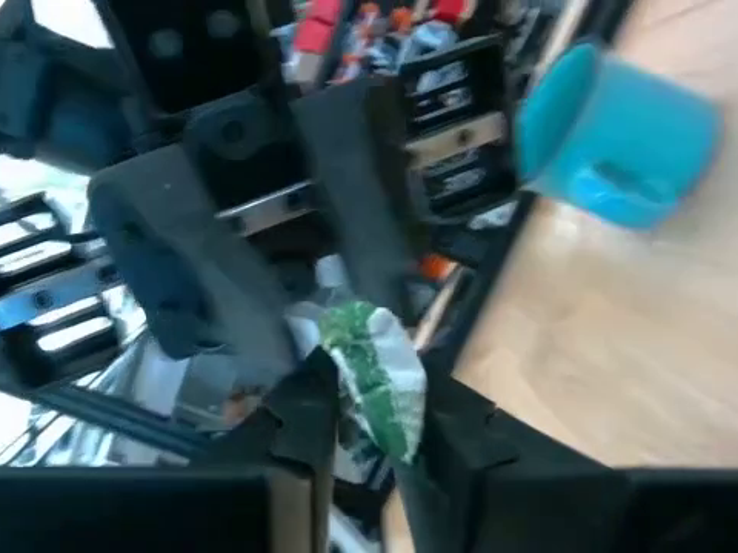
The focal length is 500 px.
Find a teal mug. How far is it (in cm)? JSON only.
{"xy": [615, 129], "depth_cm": 31.0}
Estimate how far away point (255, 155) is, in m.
0.154
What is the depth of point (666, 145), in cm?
31.4
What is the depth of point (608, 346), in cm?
35.0
